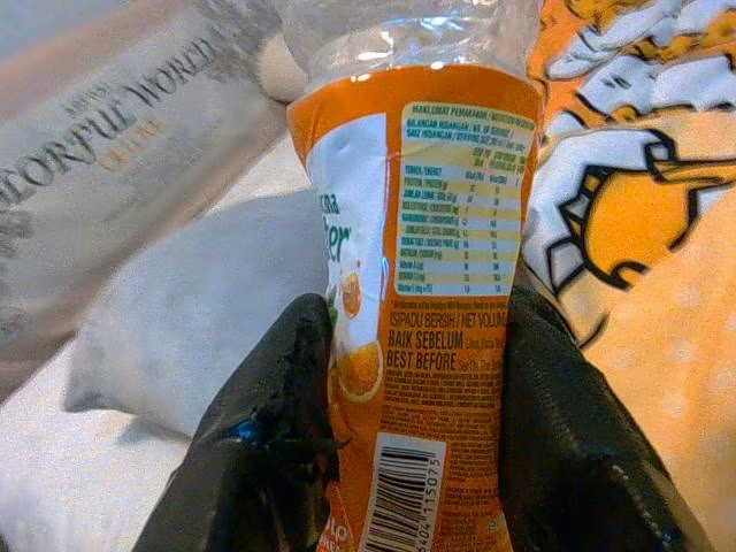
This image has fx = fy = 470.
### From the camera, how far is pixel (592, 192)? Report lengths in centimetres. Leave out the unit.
30.3

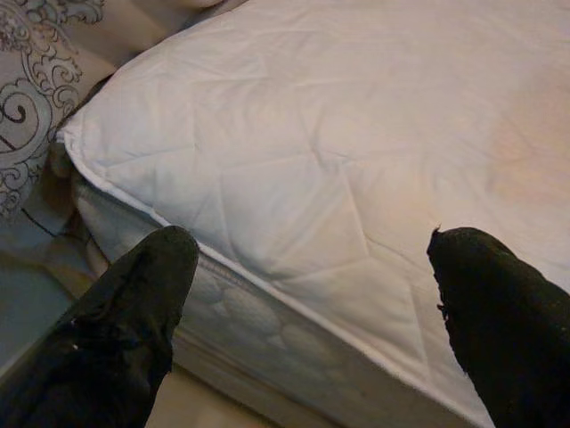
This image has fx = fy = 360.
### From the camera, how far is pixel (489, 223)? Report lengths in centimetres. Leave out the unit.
28.9

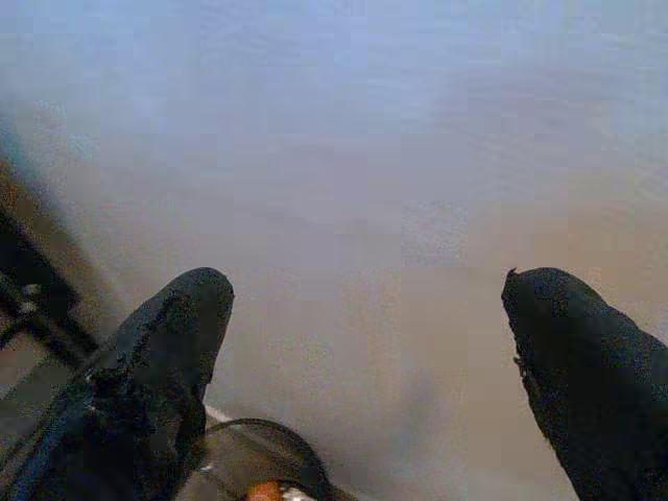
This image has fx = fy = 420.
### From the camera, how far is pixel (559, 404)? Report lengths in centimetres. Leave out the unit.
7.8

